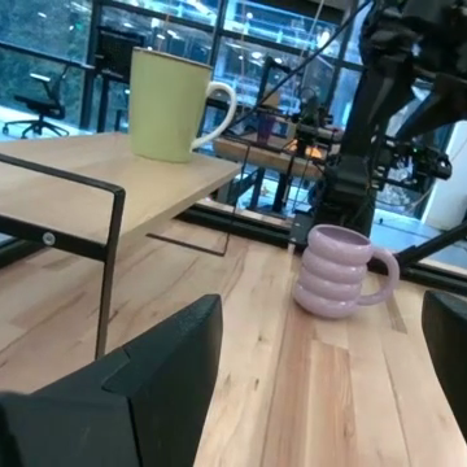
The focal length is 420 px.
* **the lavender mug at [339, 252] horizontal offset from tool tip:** 5.9 cm right.
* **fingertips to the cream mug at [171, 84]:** 43.2 cm.
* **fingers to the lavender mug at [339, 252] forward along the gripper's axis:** 38.3 cm.
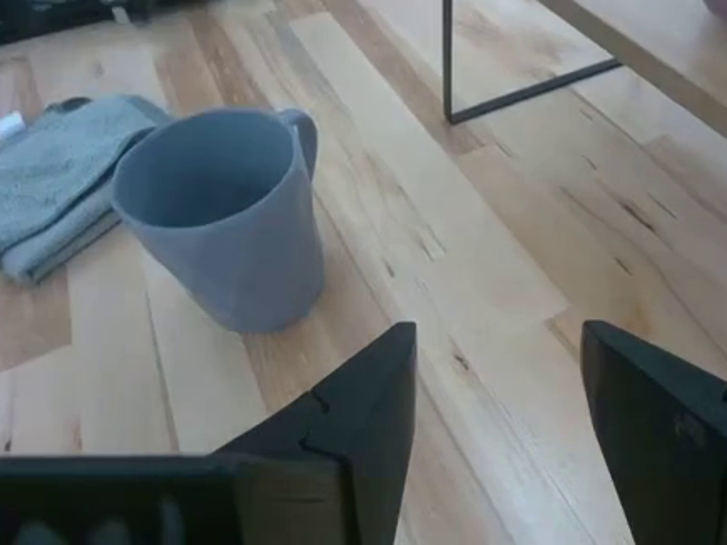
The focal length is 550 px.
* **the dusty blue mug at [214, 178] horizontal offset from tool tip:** 14.1 cm left.
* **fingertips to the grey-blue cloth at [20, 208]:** 39.0 cm.
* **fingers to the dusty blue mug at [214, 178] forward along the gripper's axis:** 20.2 cm.
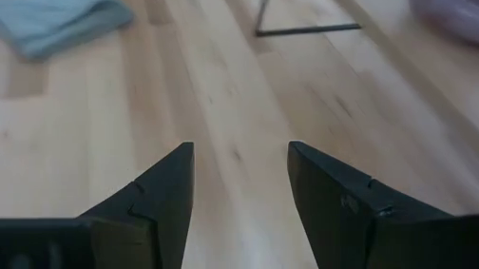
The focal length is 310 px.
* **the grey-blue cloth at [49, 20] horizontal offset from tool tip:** 22.6 cm left.
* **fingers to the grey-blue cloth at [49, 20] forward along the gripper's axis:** 32.4 cm.
